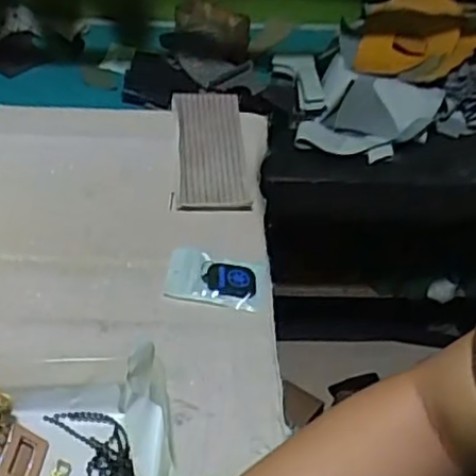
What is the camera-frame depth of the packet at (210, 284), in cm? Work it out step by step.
Edges: (167, 271), (270, 289)
True size across the line of sight ≈ 10.7 cm
Apparent size = √((270 - 167)² + (289 - 271)²) = 105 px
Focal length ≈ 690 px
Depth = focal length × true size / apparent size = 690 × 10.7 / 105 = 70.3 cm
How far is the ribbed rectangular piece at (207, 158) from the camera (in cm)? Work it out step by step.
Edges: (211, 93), (213, 210)
True size across the line of sight ≈ 13.6 cm
Apparent size = √((213 - 211)² + (210 - 93)²) = 117 px
Depth = focal length × true size / apparent size = 690 × 13.6 / 117 = 80.2 cm
